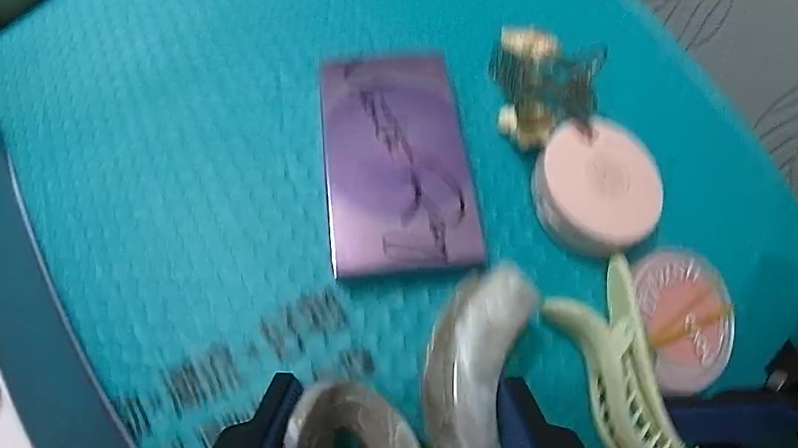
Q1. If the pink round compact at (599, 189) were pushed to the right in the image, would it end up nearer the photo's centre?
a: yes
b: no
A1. b

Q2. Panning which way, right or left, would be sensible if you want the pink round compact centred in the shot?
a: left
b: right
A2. b

